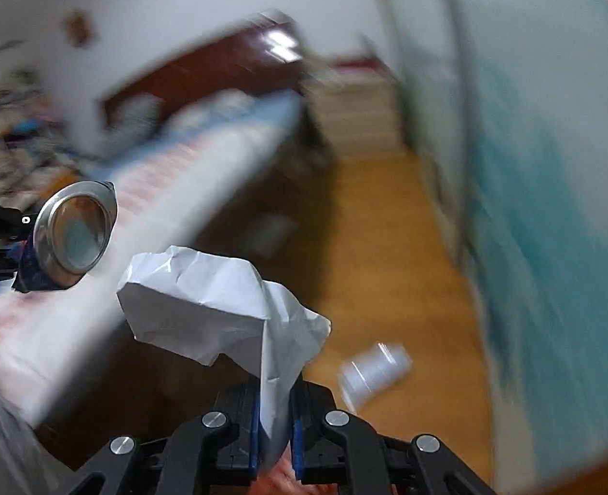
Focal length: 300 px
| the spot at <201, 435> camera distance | 6.3 cm. |
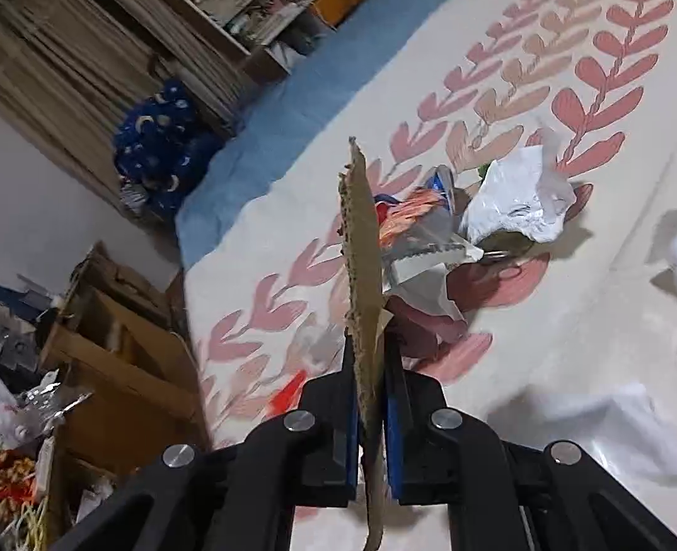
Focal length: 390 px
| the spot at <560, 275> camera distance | 21.9 cm. |
